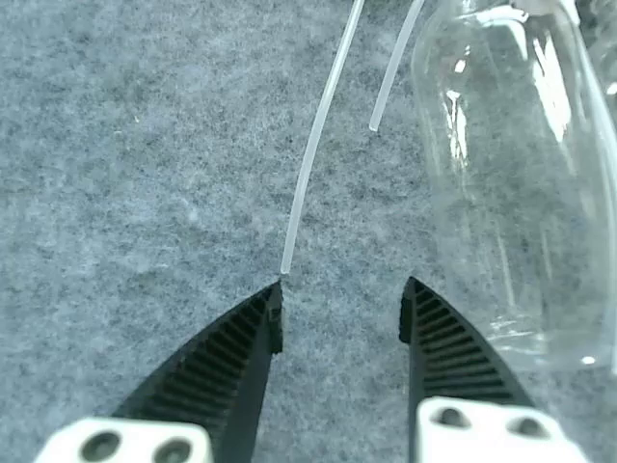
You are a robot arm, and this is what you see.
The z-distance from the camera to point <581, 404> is 12.7 centimeters.
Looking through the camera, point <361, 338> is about 13.3 centimeters away.
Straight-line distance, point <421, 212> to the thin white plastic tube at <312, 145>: 4.0 centimeters.
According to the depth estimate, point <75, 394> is 13.8 centimeters from the camera.
